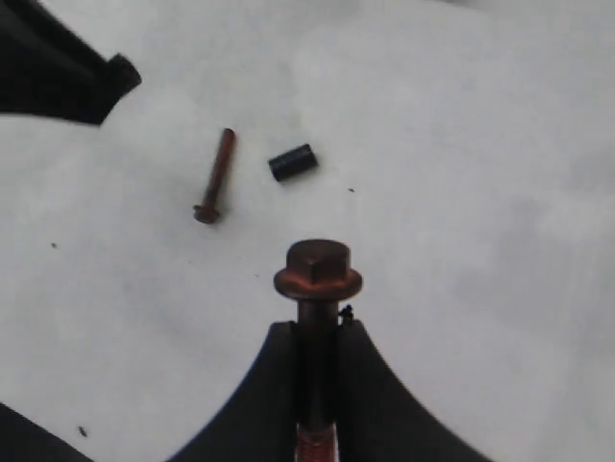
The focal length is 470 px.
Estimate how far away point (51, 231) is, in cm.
37.5
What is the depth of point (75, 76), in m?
0.159
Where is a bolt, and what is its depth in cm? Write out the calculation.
Pixel: (206, 214)
Edge pixels: (204, 223), (222, 133)
Apparent size = sqrt((222 - 204)^2 + (223 - 133)^2) = 92 px
Actual size: about 7.3 cm
Depth = focal length * actual size / apparent size = 470 * 7.3 / 92 = 37.3 cm
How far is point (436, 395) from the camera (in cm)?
31.3
